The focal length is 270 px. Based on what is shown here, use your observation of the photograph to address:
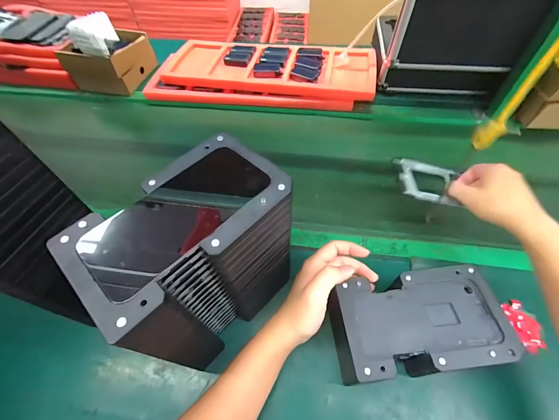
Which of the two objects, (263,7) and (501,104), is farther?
(263,7)

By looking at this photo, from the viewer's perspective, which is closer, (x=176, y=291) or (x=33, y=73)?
(x=176, y=291)

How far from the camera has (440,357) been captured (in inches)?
11.44

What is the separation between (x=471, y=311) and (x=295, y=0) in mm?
2255

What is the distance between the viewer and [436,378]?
349mm

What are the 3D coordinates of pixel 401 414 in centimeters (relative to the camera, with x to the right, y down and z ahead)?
(15.0, 25.1, 33.0)

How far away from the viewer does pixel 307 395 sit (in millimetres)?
346

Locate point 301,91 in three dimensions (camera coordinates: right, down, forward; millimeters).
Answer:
(55, -301, 681)

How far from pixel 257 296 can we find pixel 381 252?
0.745 ft

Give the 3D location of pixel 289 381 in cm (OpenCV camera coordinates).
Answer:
(1.4, 22.6, 35.3)

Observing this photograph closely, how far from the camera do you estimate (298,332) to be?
29.3 cm

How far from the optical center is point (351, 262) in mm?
360

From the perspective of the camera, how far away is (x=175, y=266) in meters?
0.213

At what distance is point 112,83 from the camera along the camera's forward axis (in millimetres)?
753

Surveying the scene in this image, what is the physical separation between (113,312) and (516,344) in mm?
398

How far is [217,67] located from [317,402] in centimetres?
77.3

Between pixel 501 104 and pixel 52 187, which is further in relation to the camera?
pixel 501 104

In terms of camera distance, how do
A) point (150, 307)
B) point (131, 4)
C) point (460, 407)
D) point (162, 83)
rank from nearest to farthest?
point (150, 307) < point (460, 407) < point (162, 83) < point (131, 4)

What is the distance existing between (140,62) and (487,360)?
39.44 inches

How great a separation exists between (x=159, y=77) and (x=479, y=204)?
2.582 ft

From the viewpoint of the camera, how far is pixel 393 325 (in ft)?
1.042

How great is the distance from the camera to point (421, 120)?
2.257 ft

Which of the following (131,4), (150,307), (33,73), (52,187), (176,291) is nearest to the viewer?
(150,307)
